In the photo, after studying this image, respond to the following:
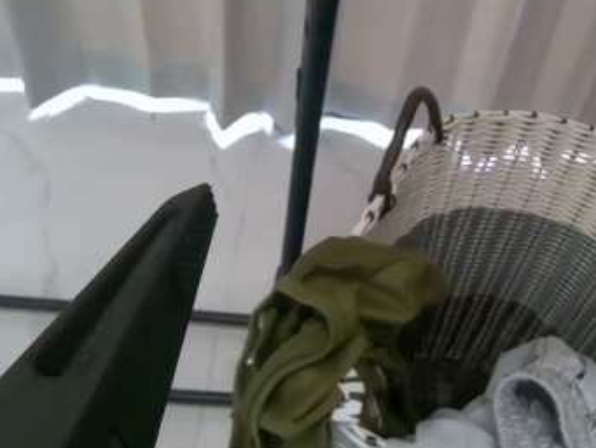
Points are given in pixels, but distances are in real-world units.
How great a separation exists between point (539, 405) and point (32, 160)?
1.12 meters

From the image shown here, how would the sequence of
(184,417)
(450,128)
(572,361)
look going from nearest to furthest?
(572,361)
(450,128)
(184,417)

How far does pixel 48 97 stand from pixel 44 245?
0.43m

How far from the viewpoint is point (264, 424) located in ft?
1.25

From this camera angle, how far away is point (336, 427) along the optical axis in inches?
14.77

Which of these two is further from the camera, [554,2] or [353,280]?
[554,2]

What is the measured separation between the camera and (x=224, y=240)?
3.548 feet

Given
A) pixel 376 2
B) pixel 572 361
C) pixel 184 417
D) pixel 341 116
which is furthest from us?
pixel 341 116

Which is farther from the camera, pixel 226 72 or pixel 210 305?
pixel 226 72

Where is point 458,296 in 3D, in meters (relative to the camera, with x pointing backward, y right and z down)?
(-0.802, 0.233, 0.105)

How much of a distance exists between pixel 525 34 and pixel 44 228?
1.01m

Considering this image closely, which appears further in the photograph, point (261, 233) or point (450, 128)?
point (261, 233)

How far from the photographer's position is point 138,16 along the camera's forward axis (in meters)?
1.23

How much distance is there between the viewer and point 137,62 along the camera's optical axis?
1304mm

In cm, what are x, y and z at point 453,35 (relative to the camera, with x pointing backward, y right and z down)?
(-120.0, 33.9, -41.1)

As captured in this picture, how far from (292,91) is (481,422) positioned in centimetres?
100.1

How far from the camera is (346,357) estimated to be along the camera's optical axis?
1.220 ft

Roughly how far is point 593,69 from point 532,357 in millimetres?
1019

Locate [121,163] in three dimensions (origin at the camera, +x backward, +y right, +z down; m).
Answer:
(-1.220, -0.352, -0.123)

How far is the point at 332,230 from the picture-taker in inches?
44.40

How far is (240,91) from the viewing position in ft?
4.19

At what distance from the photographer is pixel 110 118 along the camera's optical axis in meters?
1.32

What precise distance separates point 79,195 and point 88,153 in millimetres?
127
